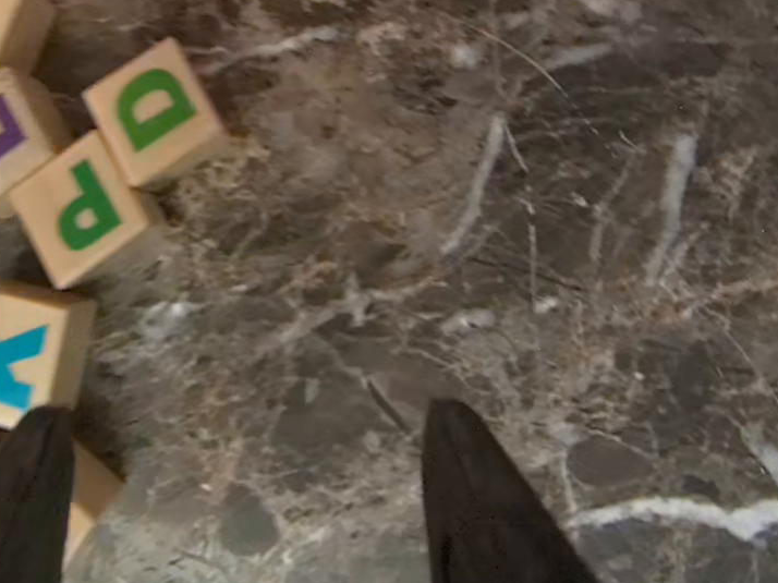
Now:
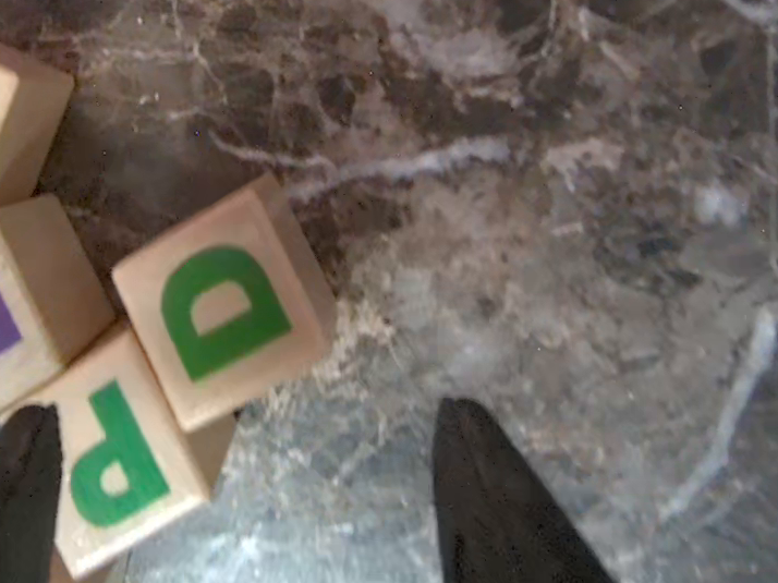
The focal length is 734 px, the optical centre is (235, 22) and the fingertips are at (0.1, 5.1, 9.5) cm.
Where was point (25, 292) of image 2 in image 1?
[29, 110]
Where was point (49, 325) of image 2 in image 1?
[45, 130]
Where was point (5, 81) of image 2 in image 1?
out of view
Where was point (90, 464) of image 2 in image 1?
[70, 212]
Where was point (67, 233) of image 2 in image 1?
[51, 103]
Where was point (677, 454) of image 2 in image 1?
[449, 212]
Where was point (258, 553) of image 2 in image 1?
[184, 312]
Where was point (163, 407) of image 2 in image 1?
[117, 170]
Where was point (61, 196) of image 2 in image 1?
[47, 84]
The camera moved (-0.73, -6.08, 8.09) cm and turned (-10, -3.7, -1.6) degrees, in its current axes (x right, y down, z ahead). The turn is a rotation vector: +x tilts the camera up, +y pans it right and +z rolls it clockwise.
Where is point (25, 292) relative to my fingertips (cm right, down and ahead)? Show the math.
Match in image 1: (29, 110)
Lens distortion: small
Without the rotation = (29, 110) rotated by (10, 3.7, 1.6) degrees = (80, -24)
Shift in y = -24 − 292 = -316 px
Pixels from centre = -24 − 22 = -46 px
Depth = (focal length × move down − pixels from centre × move ahead) ÷ shift = (734 × (-6.08) − (-46) × 8.09) ÷ (-316) = (-4462.72 − (-372.14)) ÷ (-316) = -4090.58 ÷ (-316) = 12.9 cm
Right of the camera ≈ -3.7 cm
Down from the camera ≈ 4.4 cm
From the fingertips = (right, down, depth) − fingertips = (-3.7, 4.4, 12.9) − (0.1, 5.1, 9.5) = (-3.8, -0.7, 3.4) cm
Would closing now pinch that exact spot? no
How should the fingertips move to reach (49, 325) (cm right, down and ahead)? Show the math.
Match in image 1: (45, 130)
Lens distortion: small
Without the rotation = (45, 130) rotated by (10, 3.7, 1.6) degrees = (95, -4)
Shift in y = -4 − 325 = -329 px
Pixels from centre = -4 − 22 = -26 px
Depth = (focal length × move down − pixels from centre × move ahead) ÷ shift = (734 × (-6.08) − (-26) × 8.09) ÷ (-329) = (-4462.72 − (-210.34)) ÷ (-329) = -4252.38 ÷ (-329) = 12.9 cm
Right of the camera ≈ -3.3 cm
Down from the camera ≈ 5.0 cm
From the fingertips = (right, down, depth) − fingertips = (-3.3, 5.0, 12.9) − (0.1, 5.1, 9.5) = (-3.4, -0.1, 3.4) cm
Would closing now pinch that exact spot? no
